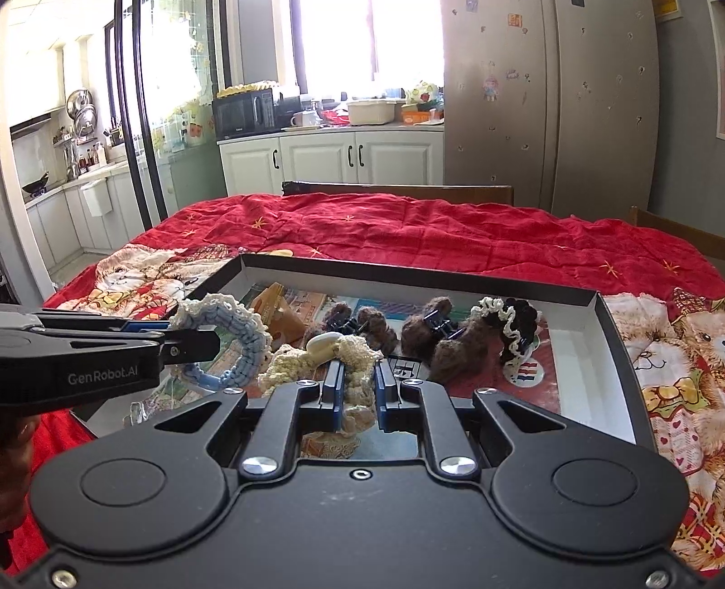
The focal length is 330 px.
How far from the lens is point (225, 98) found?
1.711 meters

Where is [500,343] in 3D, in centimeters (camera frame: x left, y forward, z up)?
(-9.8, 21.9, -4.0)

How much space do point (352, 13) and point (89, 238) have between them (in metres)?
3.049

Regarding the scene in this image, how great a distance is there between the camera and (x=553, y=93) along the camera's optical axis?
3.104ft

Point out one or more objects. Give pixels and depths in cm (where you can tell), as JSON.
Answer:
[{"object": "cream crocheted scrunchie", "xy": [317, 363]}, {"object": "shallow black box", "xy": [407, 279], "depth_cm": 26.9}]

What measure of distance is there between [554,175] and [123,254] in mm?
1356

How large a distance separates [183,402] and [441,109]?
5.776ft

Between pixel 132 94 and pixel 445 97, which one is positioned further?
pixel 132 94

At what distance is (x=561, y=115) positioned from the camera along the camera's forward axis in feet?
3.209

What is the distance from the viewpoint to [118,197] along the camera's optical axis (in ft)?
6.947

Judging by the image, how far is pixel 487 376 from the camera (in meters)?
0.204

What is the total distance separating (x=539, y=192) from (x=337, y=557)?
1.379 meters

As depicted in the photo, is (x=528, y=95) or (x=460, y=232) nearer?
(x=460, y=232)

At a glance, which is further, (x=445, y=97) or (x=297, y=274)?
(x=445, y=97)

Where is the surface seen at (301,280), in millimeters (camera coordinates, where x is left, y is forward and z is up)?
(53, 300, 4)

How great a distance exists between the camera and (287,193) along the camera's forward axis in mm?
671

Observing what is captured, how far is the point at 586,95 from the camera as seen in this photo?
35.41 inches

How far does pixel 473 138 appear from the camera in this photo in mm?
1144
